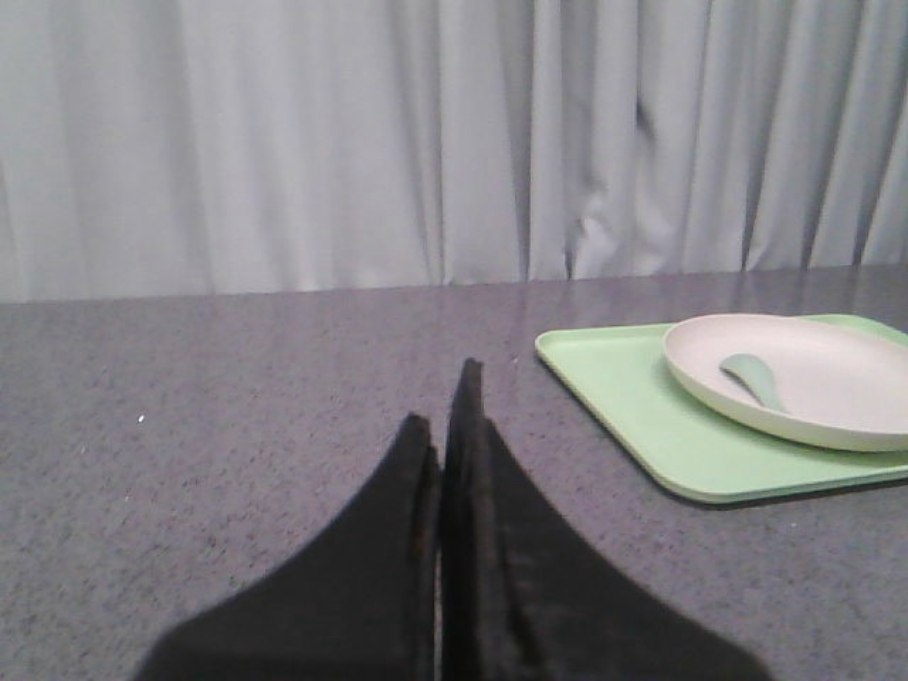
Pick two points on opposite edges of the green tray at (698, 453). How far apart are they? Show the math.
True size ≈ 27.0 cm
Edges: (539, 336), (824, 490)
Apparent size = √((824 - 539)² + (490 - 336)²) = 324 px
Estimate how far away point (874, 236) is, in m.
0.985
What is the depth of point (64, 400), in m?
0.533
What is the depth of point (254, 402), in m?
0.540
